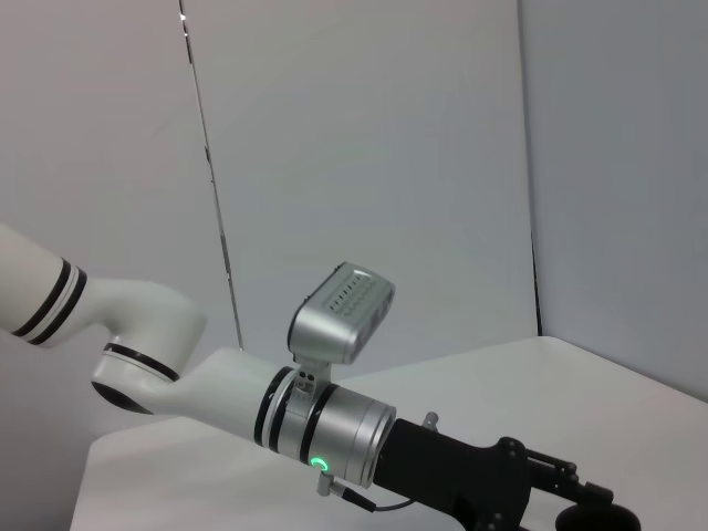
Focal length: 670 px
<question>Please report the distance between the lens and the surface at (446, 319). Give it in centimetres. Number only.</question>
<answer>89.3</answer>
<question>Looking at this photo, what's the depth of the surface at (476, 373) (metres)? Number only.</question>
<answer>0.826</answer>
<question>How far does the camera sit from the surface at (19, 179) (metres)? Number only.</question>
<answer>0.712</answer>
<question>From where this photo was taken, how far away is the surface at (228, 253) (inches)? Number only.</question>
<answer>31.1</answer>
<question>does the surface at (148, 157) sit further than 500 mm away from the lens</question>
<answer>yes</answer>
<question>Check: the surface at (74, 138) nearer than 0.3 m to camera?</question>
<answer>no</answer>
